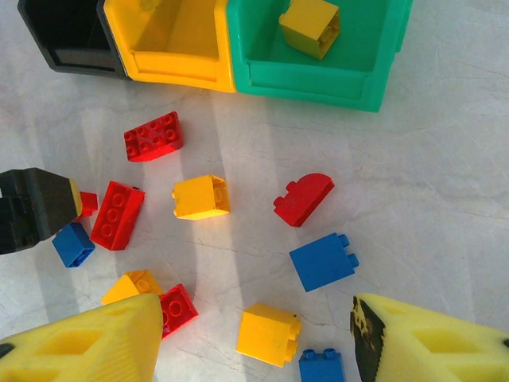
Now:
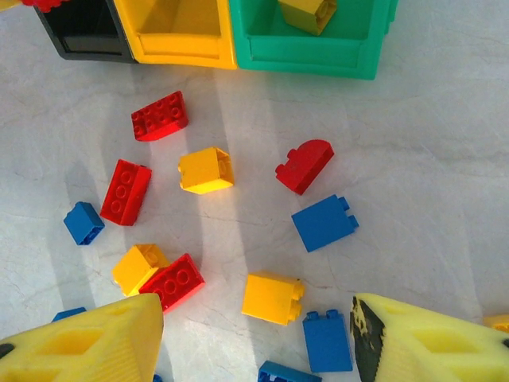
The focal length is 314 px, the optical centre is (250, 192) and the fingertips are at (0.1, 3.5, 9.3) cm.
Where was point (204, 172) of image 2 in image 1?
[199, 201]
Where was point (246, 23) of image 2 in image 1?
[246, 47]
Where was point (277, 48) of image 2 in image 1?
[278, 75]
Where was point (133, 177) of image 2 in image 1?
[125, 200]
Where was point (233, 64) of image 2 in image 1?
[231, 87]
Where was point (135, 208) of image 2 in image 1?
[127, 233]
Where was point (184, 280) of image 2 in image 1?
[176, 312]
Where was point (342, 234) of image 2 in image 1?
[341, 275]
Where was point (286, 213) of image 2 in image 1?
[284, 246]
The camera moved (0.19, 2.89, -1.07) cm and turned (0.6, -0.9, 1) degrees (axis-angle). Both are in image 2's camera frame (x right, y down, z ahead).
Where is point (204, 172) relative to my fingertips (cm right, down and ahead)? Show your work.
Same point in image 1: (199, 201)
Lens distortion: small
With the camera's turn undone = (199, 201) rotated by (-0.6, 0.9, -1) degrees = (204, 205)
Parallax in y = 205 - 172 = 33 px
Pixels from centre = 205 - 192 = 13 px
Depth = (focal length * move down - pixels from centre * move ahead) / parallax = (314 * 2.89 - 13 * (-1.07)) / 33 = (907.46 - (-13.91)) / 33 = 921.37 / 33 = 27.9 cm
Right of the camera = (x - centre x) * depth / focal length = (204 - 250) * 27.9 / 314 = -4.1 cm
Down from the camera = (y - centre y) * depth / focal length = (172 - 192) * 27.9 / 314 = -1.8 cm
Offset = (right, down, depth) - fingertips = (-4.1, -1.8, 27.9) - (0.1, 3.5, 9.3) = (-4.2, -5.3, 18.6) cm
Between the fingers? no
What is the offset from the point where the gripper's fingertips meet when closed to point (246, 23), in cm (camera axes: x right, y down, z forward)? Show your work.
Same point in image 1: (246, 47)
Lens distortion: small
With the camera's turn undone = (246, 47) rotated by (-0.6, 0.9, -1) degrees = (248, 51)
Parallax in y = 51 - 23 = 28 px
Pixels from centre = 51 - 192 = -141 px
Depth = (focal length * move down - pixels from centre * move ahead) / parallax = (314 * 2.89 - (-141) * (-1.07)) / 28 = (907.46 - 150.87) / 28 = 756.59 / 28 = 27.0 cm
Right of the camera = (x - centre x) * depth / focal length = (246 - 250) * 27.0 / 314 = -0.3 cm
Down from the camera = (y - centre y) * depth / focal length = (23 - 192) * 27.0 / 314 = -14.5 cm
Offset = (right, down, depth) - fingertips = (-0.3, -14.5, 27.0) - (0.1, 3.5, 9.3) = (-0.4, -18.0, 17.7) cm
Between the fingers? no
